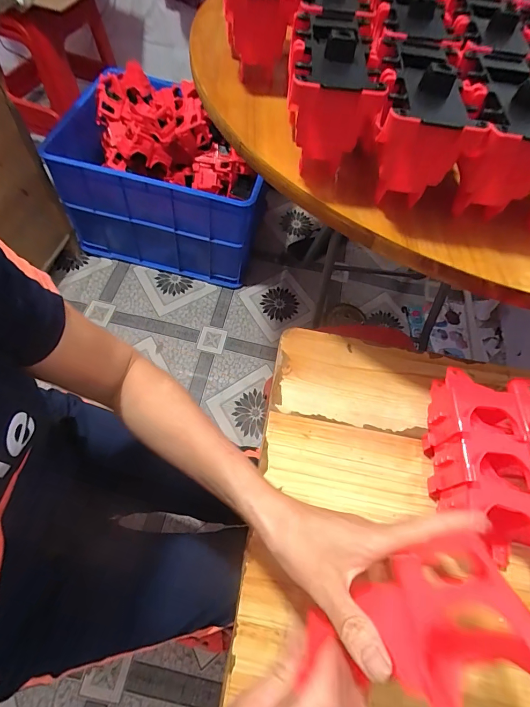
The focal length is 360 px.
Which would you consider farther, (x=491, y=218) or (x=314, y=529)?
(x=491, y=218)

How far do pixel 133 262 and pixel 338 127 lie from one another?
3.344ft

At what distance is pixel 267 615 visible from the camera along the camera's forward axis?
0.332 metres

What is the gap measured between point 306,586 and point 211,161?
113.1cm

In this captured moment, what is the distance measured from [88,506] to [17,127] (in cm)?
93.4

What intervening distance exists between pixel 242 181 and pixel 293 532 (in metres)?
1.042

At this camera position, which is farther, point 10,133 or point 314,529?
point 10,133

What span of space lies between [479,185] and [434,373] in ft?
0.788

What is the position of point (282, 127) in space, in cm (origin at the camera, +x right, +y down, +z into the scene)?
(1.9, -25.6, 41.2)

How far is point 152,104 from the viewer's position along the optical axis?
1.056 meters

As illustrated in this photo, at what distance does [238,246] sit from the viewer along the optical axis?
1.081 m

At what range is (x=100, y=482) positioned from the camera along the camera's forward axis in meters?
0.483

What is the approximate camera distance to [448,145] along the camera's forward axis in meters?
0.306

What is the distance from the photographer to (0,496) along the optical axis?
0.249m

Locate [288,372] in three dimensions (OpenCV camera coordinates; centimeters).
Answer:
(3.1, 2.5, 47.0)

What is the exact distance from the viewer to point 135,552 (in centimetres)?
47.3

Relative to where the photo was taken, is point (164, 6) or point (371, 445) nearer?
point (371, 445)

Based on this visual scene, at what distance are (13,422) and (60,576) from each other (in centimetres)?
31.2

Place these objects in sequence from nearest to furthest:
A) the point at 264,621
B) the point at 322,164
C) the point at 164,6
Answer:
the point at 264,621, the point at 322,164, the point at 164,6

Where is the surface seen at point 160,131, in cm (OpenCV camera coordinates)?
(-29.9, -63.2, 102.6)

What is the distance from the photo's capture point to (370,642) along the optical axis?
20.4 cm

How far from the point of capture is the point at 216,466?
29.6 centimetres

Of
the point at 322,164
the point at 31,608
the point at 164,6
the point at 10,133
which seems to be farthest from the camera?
the point at 164,6
